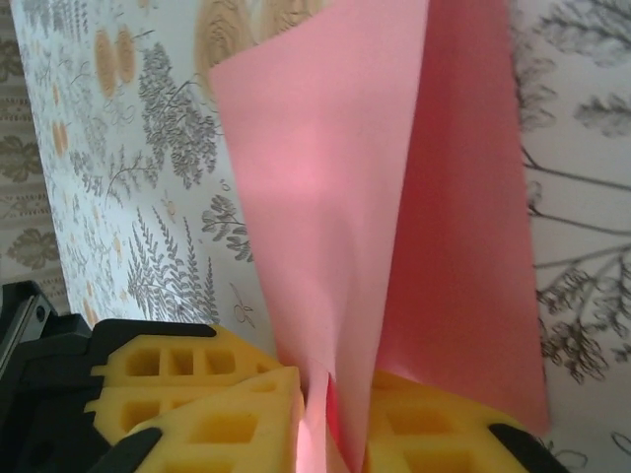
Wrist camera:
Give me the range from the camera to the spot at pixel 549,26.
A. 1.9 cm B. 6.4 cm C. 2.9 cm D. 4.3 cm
B
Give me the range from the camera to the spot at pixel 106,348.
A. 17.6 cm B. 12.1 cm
B
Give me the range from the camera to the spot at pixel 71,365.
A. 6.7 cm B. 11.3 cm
B
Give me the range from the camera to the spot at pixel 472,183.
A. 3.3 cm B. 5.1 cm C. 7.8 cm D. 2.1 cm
C
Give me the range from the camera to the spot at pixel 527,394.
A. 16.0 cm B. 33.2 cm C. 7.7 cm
C
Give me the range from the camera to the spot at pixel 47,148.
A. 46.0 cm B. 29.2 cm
A
